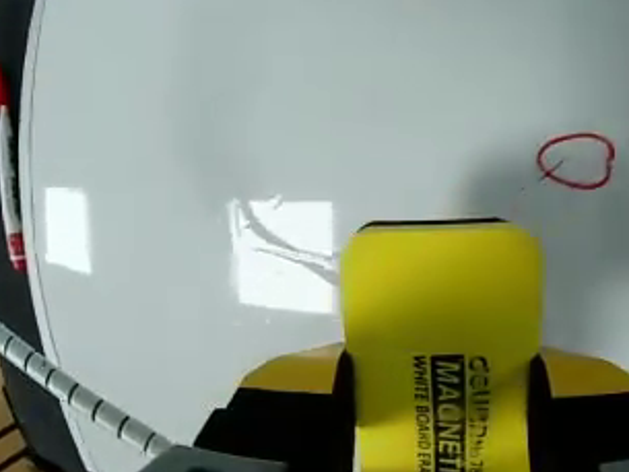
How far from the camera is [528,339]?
3.51 inches

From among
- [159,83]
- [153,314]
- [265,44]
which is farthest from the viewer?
[153,314]

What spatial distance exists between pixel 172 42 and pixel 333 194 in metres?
0.122

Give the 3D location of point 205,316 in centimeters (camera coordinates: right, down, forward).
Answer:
(-6.0, 4.3, 22.7)

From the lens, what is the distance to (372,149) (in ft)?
0.598

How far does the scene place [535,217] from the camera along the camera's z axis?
0.537 feet

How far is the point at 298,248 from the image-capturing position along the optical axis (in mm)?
201

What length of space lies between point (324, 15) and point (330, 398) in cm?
16.3

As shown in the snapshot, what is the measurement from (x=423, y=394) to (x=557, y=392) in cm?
3.2

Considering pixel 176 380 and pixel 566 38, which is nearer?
pixel 566 38

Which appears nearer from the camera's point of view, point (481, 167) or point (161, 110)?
point (481, 167)

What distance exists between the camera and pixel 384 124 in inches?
7.04

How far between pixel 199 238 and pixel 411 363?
14.9 cm

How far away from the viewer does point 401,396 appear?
9.9 cm

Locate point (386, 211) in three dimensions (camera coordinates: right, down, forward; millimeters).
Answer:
(31, -11, 185)

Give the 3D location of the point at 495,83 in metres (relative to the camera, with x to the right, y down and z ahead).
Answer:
(0.074, -0.063, 0.160)

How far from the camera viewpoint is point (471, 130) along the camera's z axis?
0.167 meters

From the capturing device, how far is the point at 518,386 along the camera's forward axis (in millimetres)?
91

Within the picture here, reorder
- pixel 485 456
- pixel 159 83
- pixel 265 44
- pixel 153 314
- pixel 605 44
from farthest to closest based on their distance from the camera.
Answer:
pixel 153 314, pixel 159 83, pixel 265 44, pixel 605 44, pixel 485 456

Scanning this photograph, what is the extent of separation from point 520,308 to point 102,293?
0.248 m

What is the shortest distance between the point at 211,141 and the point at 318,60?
0.066m

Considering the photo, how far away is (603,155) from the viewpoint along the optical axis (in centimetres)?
14.9
